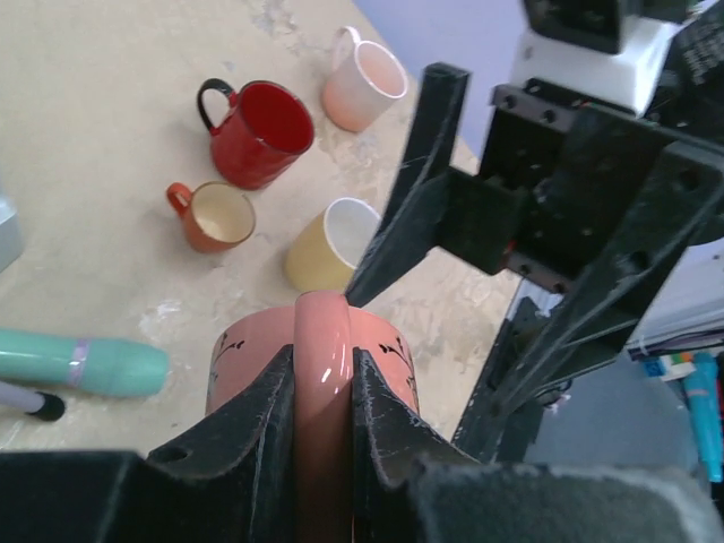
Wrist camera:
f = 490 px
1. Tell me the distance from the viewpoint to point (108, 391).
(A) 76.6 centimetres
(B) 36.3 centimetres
B
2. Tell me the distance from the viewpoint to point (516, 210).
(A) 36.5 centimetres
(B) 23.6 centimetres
B
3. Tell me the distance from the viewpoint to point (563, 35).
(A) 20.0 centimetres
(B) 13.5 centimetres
A
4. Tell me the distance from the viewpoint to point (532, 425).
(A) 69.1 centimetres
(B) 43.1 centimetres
A
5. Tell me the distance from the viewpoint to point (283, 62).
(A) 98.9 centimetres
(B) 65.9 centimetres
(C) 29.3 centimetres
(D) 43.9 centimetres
B
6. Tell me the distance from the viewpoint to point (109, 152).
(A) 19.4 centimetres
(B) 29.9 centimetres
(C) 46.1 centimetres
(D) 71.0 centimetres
C
